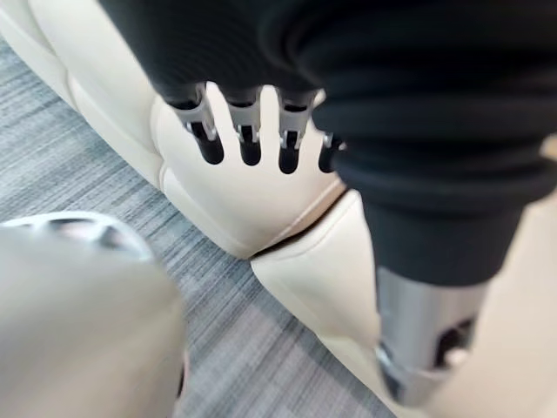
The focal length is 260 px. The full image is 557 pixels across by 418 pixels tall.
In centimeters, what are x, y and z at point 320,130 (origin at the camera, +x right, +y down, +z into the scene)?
(0.9, -2.1, 6.4)

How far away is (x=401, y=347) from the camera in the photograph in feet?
0.26

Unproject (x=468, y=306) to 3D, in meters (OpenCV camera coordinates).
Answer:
(0.047, 0.023, 0.067)

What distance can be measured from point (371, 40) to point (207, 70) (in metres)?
0.04

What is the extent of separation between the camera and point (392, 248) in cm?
6.4

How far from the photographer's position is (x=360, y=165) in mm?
60

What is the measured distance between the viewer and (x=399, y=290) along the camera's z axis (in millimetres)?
68

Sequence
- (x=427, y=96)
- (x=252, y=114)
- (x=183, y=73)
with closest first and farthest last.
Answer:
(x=427, y=96) → (x=183, y=73) → (x=252, y=114)

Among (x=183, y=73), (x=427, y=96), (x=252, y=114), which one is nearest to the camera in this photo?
(x=427, y=96)

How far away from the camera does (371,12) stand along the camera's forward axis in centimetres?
4.2

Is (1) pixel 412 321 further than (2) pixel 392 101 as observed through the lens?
Yes

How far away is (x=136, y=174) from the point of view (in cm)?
64.6

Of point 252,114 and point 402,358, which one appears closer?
point 402,358

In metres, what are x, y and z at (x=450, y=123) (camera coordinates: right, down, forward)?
(0.029, -0.016, 0.045)

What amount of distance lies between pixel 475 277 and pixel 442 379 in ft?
0.13

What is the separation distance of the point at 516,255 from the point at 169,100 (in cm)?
37.7

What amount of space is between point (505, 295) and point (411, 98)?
0.34 metres

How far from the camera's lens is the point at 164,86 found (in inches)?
3.06

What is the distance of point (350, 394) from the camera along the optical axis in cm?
62.6

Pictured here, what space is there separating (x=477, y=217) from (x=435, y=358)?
0.05m

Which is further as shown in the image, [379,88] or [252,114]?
[252,114]

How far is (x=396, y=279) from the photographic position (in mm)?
67

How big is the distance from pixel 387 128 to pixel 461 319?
0.180ft
